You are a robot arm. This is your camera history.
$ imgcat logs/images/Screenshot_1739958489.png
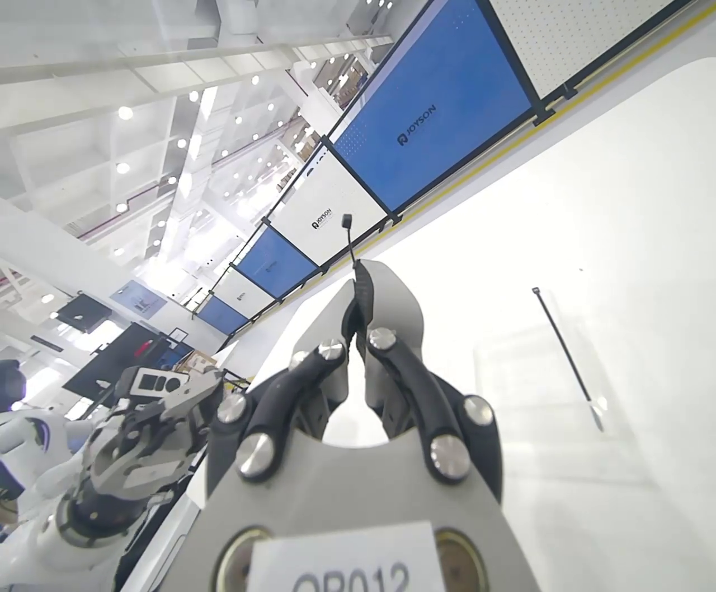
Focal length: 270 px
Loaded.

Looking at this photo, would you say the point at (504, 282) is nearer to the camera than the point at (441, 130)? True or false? True.
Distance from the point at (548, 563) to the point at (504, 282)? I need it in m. 0.23 m.
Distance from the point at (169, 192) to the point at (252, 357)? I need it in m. 6.22 m.
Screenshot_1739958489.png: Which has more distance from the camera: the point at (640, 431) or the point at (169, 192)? The point at (169, 192).
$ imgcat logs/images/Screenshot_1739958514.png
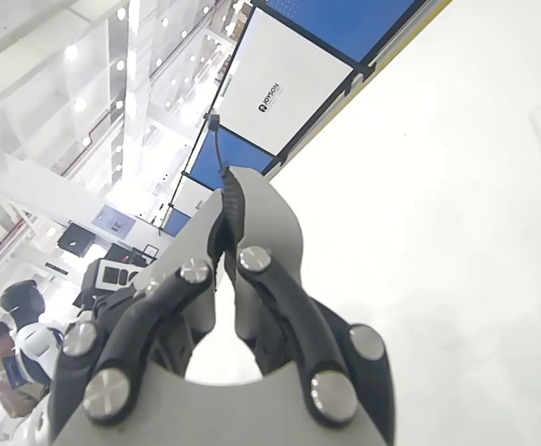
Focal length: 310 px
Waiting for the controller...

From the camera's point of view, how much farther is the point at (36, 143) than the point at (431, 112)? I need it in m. 6.26 m.
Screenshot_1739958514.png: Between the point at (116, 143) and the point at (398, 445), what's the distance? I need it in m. 9.72 m.
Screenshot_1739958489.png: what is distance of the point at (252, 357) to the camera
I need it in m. 3.34 m.
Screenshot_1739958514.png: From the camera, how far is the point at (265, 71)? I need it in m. 2.65 m.
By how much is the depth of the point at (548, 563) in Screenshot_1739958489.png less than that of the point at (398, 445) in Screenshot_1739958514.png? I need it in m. 0.06 m.
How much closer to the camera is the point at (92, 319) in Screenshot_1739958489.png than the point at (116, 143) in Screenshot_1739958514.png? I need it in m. 3.88 m.
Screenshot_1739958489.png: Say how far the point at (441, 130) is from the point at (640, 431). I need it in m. 2.47 m.
